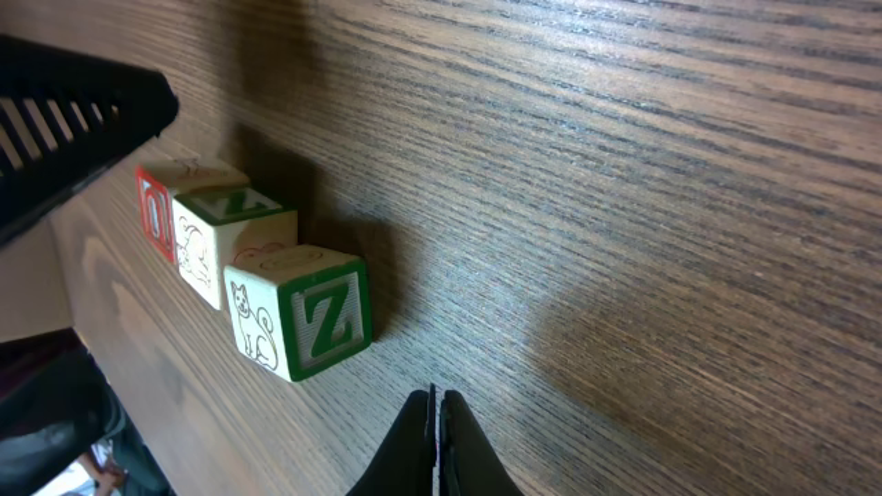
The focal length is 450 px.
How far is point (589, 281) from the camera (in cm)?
9.0
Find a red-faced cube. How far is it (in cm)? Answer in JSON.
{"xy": [170, 178], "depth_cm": 15.6}
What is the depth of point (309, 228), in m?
0.151
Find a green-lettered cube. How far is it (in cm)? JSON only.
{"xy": [295, 287], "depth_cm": 11.8}
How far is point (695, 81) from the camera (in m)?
0.070
